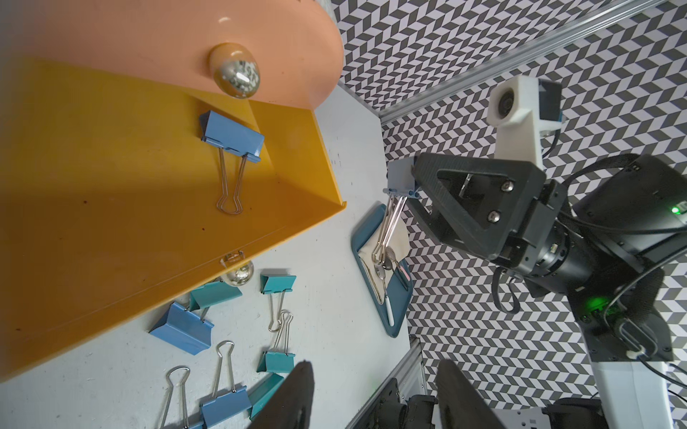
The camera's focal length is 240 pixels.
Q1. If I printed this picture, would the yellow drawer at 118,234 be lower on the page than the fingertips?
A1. No.

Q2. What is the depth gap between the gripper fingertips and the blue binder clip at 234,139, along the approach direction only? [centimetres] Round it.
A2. Looking down the gripper's axis, the fingertips are behind the blue binder clip at 234,139 by 18 centimetres.

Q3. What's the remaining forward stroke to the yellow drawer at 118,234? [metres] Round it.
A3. The yellow drawer at 118,234 lies ahead of the gripper tips, along the gripper axis, by 0.08 metres.

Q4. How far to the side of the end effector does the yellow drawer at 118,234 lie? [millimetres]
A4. The TCP must translate sideways to align with the yellow drawer at 118,234, by 164 millimetres to the left.

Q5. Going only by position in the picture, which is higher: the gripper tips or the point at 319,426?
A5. The gripper tips are higher in the picture.

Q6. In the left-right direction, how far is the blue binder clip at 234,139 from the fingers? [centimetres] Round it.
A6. Laterally, the blue binder clip at 234,139 lies away from the gripper tips by 12 centimetres to the left.

